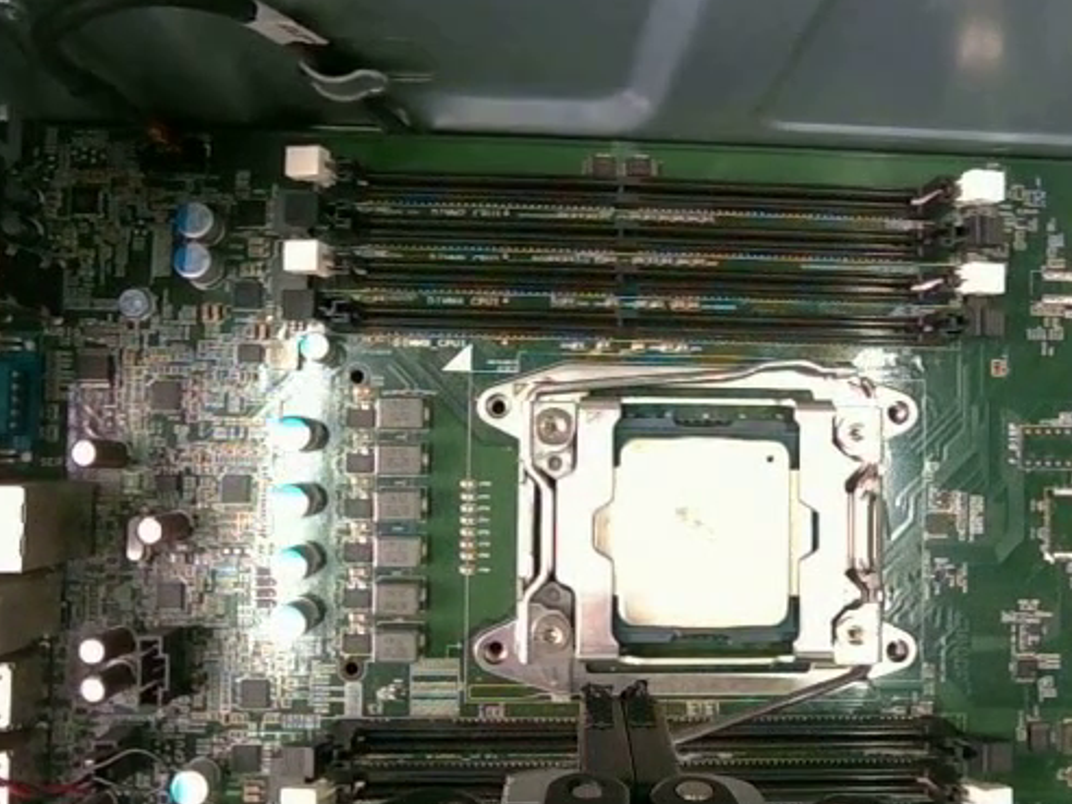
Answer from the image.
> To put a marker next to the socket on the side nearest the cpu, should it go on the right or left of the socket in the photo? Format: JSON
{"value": "right"}
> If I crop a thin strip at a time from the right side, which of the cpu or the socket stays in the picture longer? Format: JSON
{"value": "the socket"}
